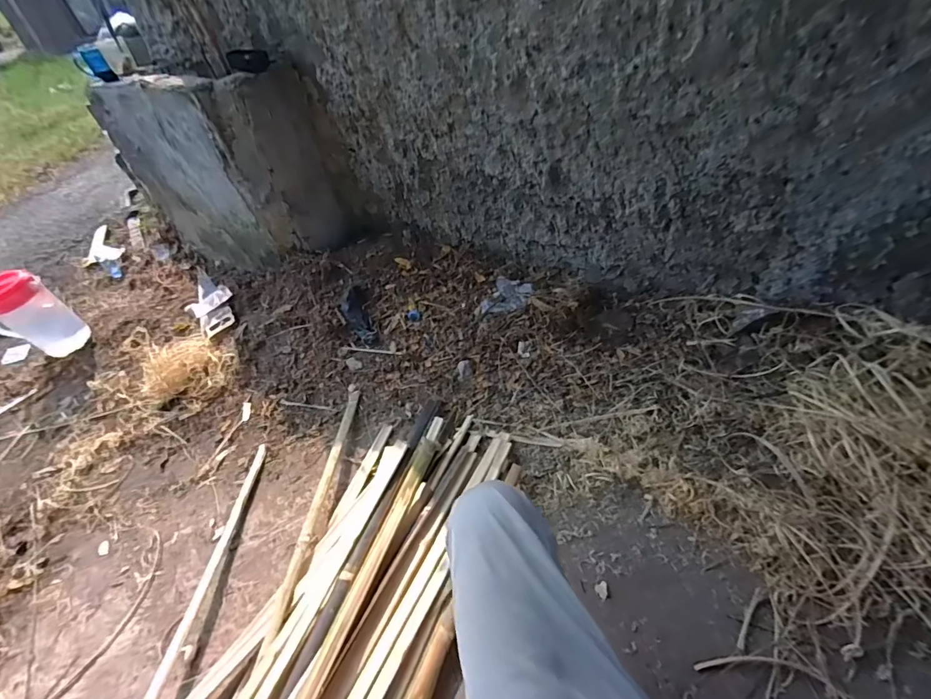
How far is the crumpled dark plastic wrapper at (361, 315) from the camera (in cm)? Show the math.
Edge pixels: (351, 285), (371, 345)
Real size ≈ 18.5 cm
Apparent size = √((371 − 351)² + (345 − 285)²) = 63 px
Focal length ≈ 440 px
Distance from the camera = focal length × real size / apparent size = 440 × 18.5 / 63 = 129.2 cm
